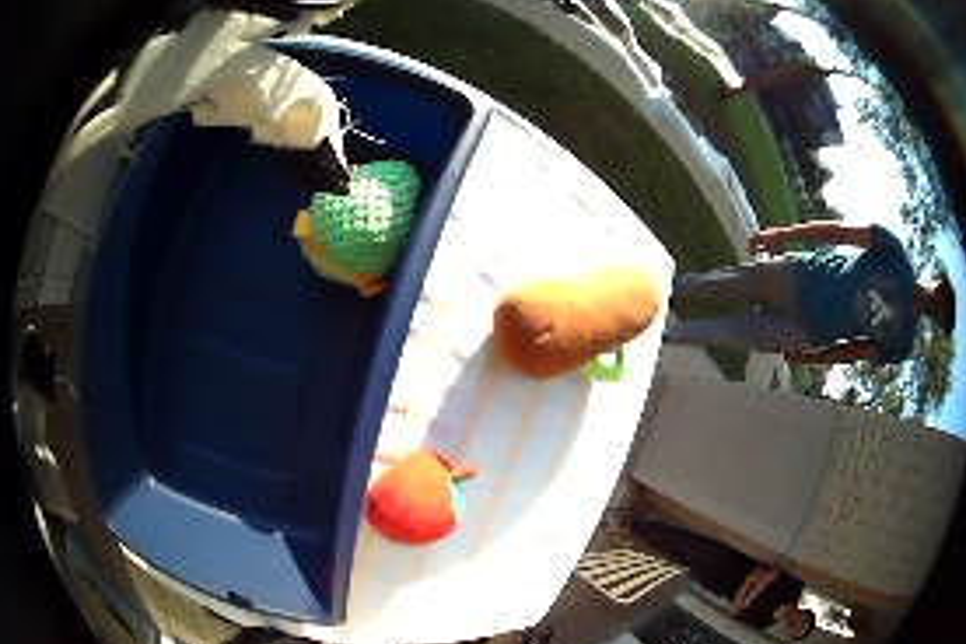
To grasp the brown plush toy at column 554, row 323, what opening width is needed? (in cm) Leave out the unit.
6.9
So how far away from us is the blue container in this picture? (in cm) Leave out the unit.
17.9
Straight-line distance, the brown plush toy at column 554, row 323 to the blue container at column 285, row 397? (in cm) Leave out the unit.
22.6
